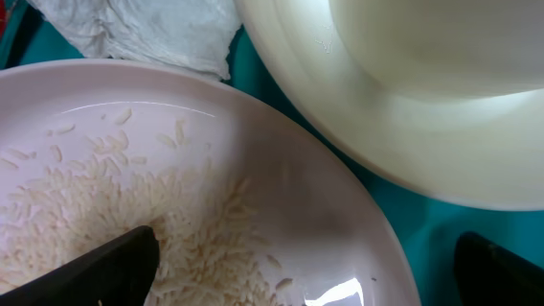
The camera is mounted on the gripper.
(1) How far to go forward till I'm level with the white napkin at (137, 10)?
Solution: Estimated 26 mm.
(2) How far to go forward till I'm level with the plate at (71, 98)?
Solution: Estimated 23 mm.
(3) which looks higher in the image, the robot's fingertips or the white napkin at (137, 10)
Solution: In the image, the white napkin at (137, 10) appears higher than the robot's fingertips.
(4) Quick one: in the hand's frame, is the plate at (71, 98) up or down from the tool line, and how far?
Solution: Move the gripper 39 mm up.
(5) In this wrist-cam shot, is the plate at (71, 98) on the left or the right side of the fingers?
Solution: The answer is left.
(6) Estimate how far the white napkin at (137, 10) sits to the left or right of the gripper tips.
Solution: 49 mm to the left or so.
